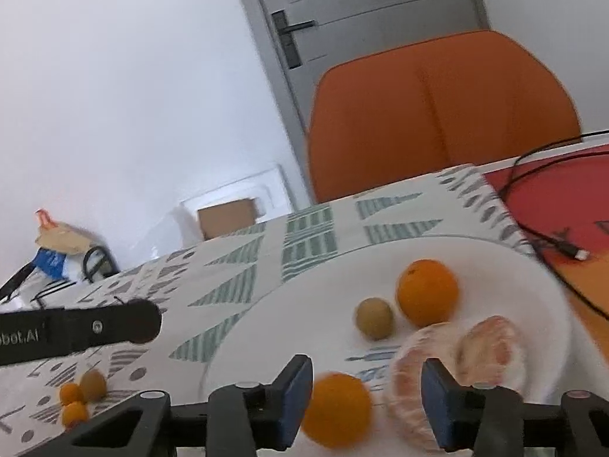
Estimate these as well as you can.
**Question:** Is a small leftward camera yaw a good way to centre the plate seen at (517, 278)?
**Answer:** No

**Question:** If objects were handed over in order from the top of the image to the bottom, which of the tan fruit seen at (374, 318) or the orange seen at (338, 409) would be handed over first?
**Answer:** The tan fruit

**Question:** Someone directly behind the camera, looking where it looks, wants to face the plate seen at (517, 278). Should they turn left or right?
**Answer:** Right

